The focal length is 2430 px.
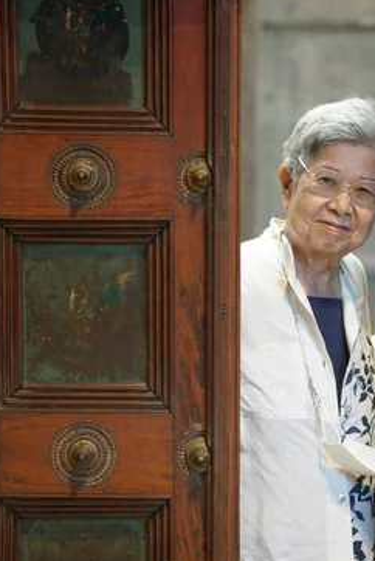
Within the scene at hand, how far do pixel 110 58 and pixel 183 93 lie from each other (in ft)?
0.49

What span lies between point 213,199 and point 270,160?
818 cm

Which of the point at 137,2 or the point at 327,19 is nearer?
the point at 137,2

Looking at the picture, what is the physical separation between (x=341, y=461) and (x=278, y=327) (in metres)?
0.31

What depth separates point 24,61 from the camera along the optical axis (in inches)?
175

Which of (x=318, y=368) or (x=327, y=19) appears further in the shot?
(x=327, y=19)

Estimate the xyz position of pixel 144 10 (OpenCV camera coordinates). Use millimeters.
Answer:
(-78, -494, 4448)

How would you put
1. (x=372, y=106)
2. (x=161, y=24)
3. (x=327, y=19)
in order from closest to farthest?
(x=161, y=24), (x=372, y=106), (x=327, y=19)

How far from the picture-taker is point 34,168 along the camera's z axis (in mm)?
4460

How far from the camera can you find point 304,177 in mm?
5118

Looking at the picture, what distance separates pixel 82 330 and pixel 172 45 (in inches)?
22.0

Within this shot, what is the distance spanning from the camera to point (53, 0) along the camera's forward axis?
4.43 meters

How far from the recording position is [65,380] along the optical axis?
456 cm

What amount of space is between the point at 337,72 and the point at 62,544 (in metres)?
8.34

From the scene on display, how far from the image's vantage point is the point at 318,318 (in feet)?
17.1

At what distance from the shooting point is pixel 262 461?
4.96 meters

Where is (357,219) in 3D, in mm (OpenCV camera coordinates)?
(353, -127, 5059)

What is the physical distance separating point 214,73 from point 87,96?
237 mm

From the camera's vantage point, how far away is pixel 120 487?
14.9ft

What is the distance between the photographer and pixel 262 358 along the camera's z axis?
5.01m

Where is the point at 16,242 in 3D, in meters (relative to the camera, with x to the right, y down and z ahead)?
(-0.32, -0.07, 4.51)

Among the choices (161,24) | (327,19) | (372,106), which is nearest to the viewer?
(161,24)

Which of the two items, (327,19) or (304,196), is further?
(327,19)
